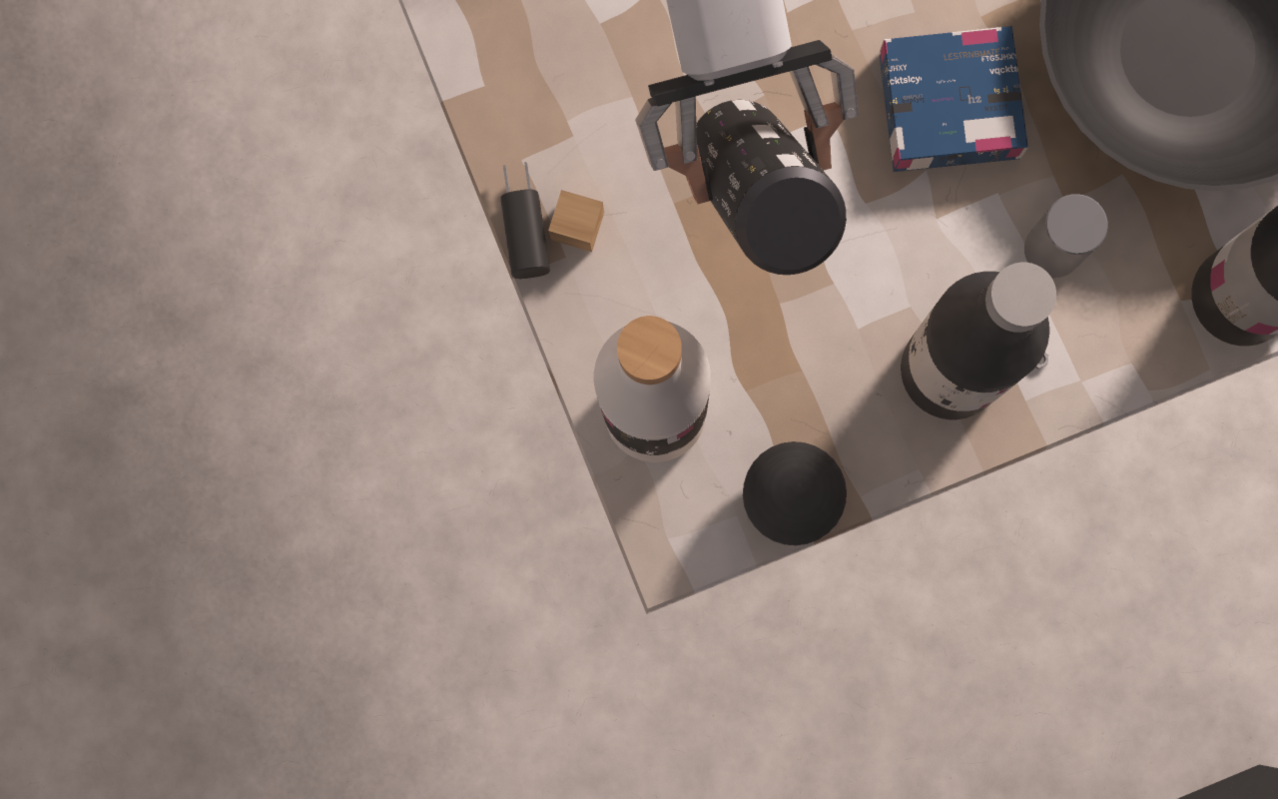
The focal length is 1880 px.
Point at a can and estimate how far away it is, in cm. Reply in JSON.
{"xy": [769, 189], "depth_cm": 86.3}
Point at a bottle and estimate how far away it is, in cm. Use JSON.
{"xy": [653, 389], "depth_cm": 89.7}
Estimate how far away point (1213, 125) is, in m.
1.11
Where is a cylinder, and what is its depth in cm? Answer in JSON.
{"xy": [1066, 235], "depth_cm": 103.8}
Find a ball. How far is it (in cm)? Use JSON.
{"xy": [794, 493], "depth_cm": 103.0}
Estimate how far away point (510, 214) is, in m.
1.09
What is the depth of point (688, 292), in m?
1.11
